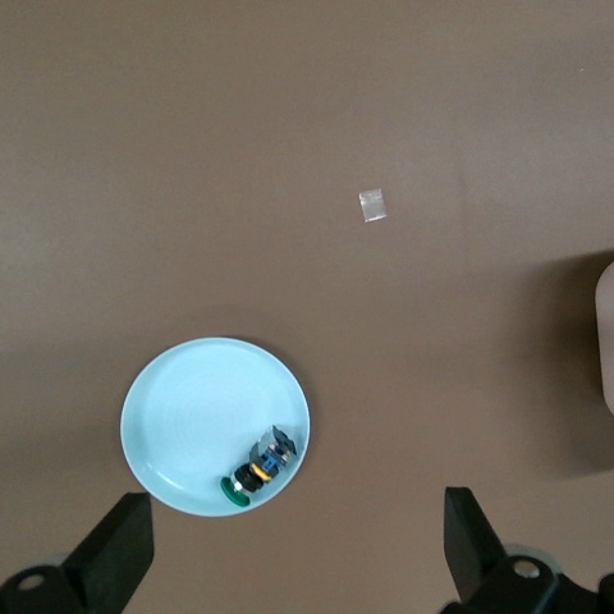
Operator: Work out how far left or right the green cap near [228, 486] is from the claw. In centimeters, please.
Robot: Left by 9.4 centimeters
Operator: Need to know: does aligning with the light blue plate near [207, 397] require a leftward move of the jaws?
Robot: Yes
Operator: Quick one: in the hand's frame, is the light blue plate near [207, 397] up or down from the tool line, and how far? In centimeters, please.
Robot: Down by 5.4 centimeters
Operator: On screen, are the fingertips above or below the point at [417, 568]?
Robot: Above
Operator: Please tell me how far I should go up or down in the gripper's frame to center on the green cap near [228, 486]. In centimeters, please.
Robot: Down by 14.0 centimeters
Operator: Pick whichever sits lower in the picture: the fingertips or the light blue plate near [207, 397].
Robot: The fingertips
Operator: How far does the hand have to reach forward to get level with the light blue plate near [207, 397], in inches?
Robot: Roughly 13.3 inches
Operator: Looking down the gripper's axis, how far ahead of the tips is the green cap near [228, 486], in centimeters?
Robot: Roughly 31.7 centimeters
